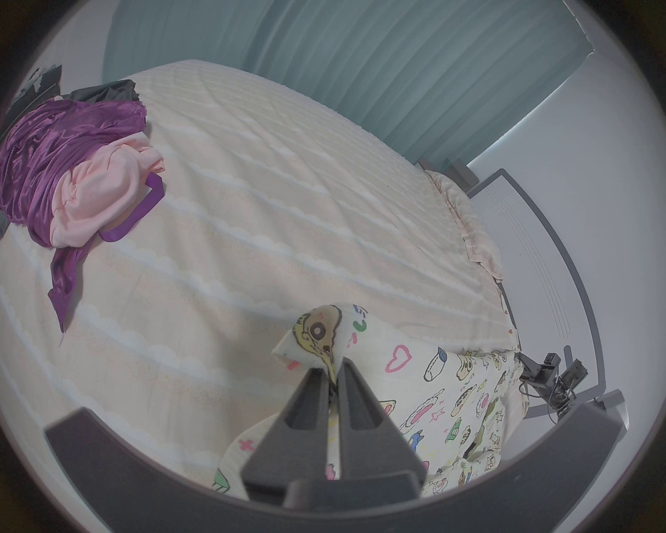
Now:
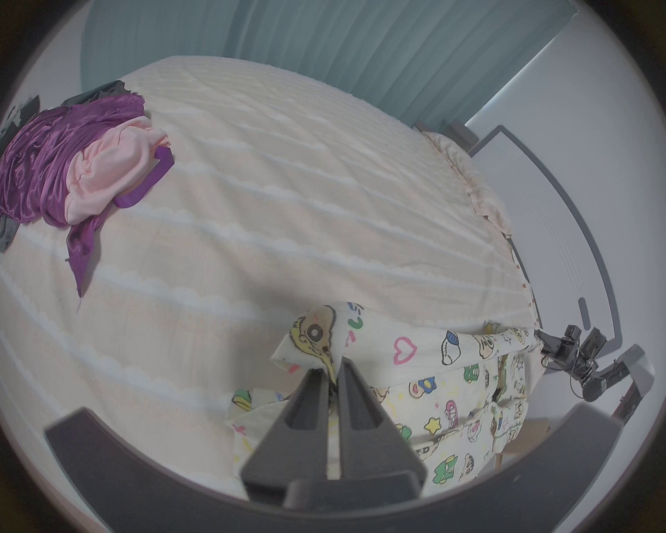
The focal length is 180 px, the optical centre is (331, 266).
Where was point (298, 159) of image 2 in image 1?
[294, 204]
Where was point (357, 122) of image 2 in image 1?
[362, 159]
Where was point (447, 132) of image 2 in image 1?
[449, 171]
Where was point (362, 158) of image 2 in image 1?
[362, 203]
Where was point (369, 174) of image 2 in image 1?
[367, 222]
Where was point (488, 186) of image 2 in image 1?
[484, 231]
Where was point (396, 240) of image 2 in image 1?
[385, 300]
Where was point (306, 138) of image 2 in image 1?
[307, 178]
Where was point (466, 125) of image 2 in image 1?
[468, 166]
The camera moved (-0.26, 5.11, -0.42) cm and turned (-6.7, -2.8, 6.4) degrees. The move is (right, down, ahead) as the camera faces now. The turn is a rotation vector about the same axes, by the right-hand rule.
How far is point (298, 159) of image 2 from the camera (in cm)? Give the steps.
Same point in image 1: (294, 204)
Lens distortion: too large to triangulate
Depth by eye ≈ 26.0 cm
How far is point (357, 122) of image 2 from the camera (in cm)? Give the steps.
Same point in image 1: (362, 159)
Lens distortion: too large to triangulate
Depth by eye ≈ 48.1 cm
